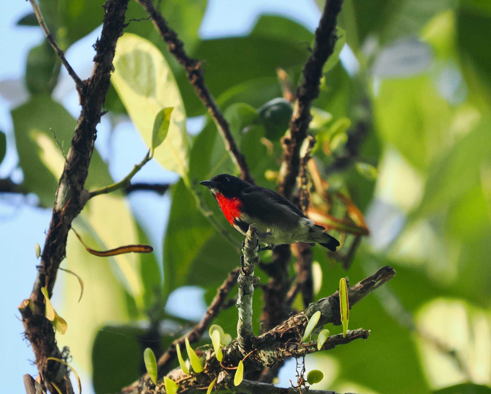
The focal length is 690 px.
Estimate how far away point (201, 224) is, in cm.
55.3
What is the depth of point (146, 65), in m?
0.471
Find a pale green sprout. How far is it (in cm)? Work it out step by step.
Location: (343, 305)
Opposite edges: (342, 277), (345, 336)
Span in pixels = √((345 - 342)² + (336 - 277)²) = 59 px
Real span ≈ 3.1 cm
Depth = focal length · real span / span in pixels = 690 · 3.1 / 59 = 36.3 cm
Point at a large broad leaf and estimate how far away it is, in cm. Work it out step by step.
Location: (151, 97)
Opposite edges: (125, 34), (184, 176)
Span in pixels = √((184 - 125)² + (176 - 34)²) = 154 px
Real span ≈ 10.6 cm
Depth = focal length · real span / span in pixels = 690 · 10.6 / 154 = 47.5 cm
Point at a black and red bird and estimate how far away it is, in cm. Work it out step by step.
Location: (265, 214)
Opposite edges: (199, 182), (335, 248)
Span in pixels = √((335 - 199)² + (248 - 182)²) = 151 px
Real span ≈ 9.2 cm
Depth = focal length · real span / span in pixels = 690 · 9.2 / 151 = 42.0 cm
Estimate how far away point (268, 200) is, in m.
0.423
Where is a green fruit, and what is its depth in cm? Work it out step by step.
Location: (276, 117)
Opposite edges: (272, 140), (279, 97)
Span in pixels = √((279 - 272)² + (140 - 97)²) = 44 px
Real span ≈ 3.2 cm
Depth = focal length · real span / span in pixels = 690 · 3.2 / 44 = 50.2 cm
